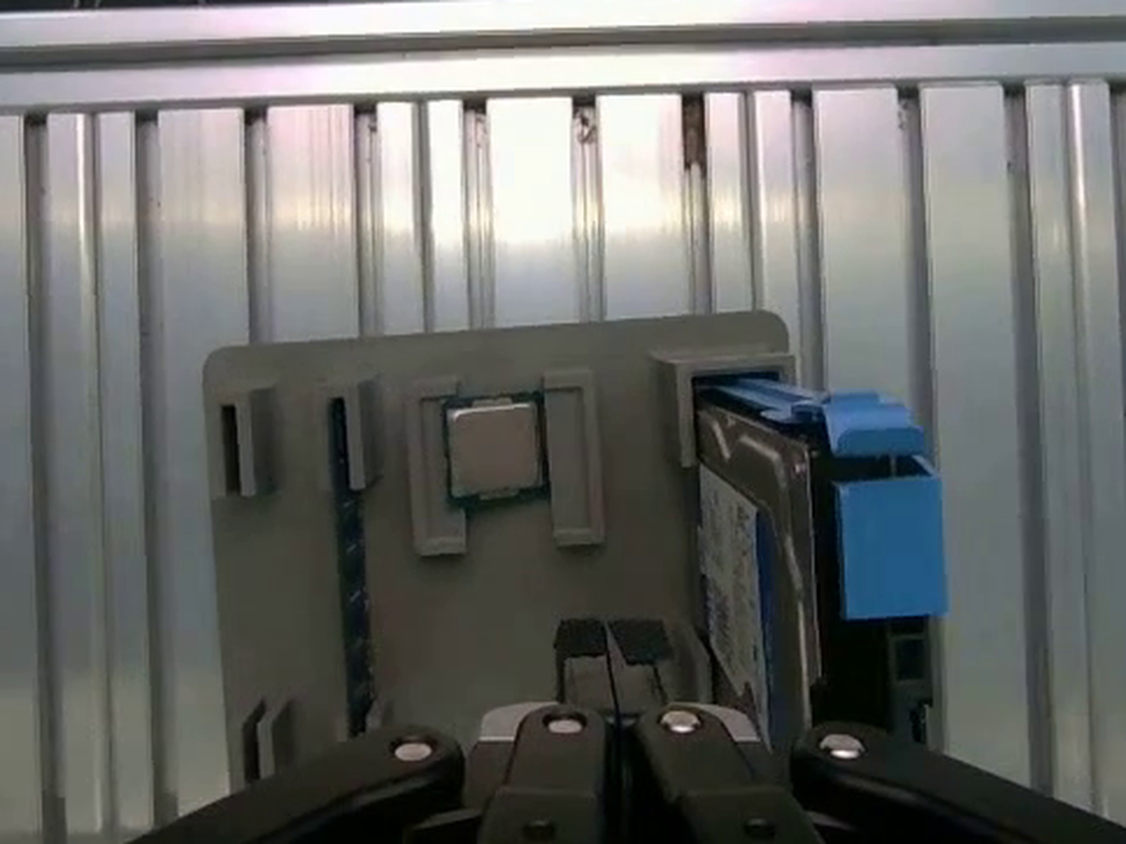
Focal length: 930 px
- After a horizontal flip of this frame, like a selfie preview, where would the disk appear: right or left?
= left
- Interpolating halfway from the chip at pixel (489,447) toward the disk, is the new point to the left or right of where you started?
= right
